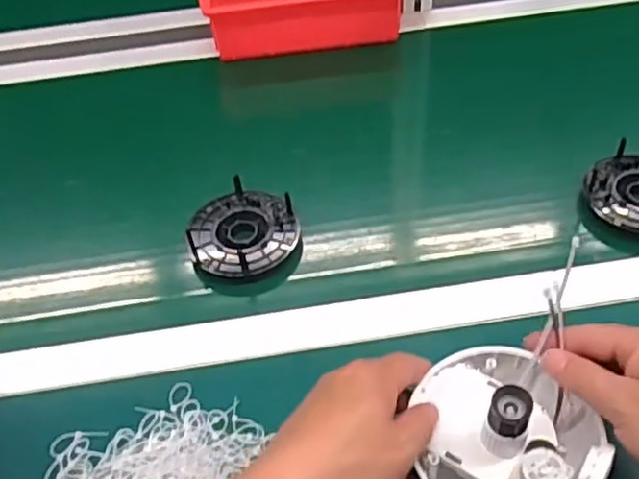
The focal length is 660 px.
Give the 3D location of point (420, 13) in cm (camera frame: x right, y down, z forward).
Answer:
(12.9, -28.8, 85.1)

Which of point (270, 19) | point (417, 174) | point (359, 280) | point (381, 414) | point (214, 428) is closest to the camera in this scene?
point (381, 414)

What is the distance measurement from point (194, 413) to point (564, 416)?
264mm

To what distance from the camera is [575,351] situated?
0.406 metres

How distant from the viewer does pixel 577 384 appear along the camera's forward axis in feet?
1.281

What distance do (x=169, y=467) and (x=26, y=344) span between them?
18.1cm

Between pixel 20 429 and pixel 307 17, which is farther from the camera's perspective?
pixel 307 17

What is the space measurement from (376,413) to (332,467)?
40 millimetres

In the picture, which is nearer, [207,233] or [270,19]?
[207,233]

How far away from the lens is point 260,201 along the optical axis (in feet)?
2.078

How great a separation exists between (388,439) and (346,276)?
10.16 inches

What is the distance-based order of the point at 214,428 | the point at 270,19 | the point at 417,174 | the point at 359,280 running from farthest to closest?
the point at 417,174 → the point at 270,19 → the point at 359,280 → the point at 214,428

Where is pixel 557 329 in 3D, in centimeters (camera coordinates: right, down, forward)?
(15.0, 5.7, 41.4)

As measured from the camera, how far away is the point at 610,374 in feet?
1.241

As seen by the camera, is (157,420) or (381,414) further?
(157,420)

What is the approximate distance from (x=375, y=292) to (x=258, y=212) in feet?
0.432

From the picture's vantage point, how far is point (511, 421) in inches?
14.75

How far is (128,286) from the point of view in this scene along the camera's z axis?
0.597 metres

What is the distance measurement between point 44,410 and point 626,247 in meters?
0.511

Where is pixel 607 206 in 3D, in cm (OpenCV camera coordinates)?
(25.9, -2.9, 59.3)

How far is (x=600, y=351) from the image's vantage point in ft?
1.293

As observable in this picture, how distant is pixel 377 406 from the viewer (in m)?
0.358

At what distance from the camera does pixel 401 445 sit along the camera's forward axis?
350 millimetres
